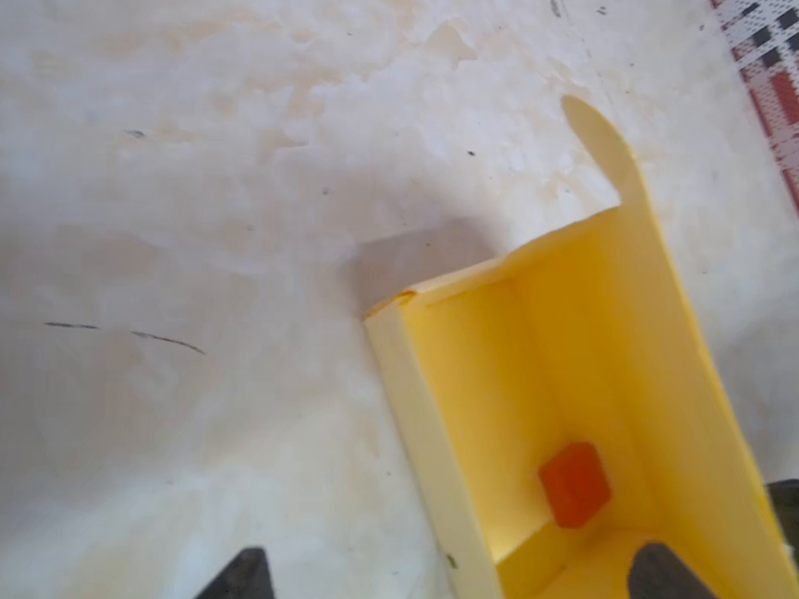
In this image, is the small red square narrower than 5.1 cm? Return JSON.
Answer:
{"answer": true}
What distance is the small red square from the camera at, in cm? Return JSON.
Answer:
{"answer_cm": 26.5}
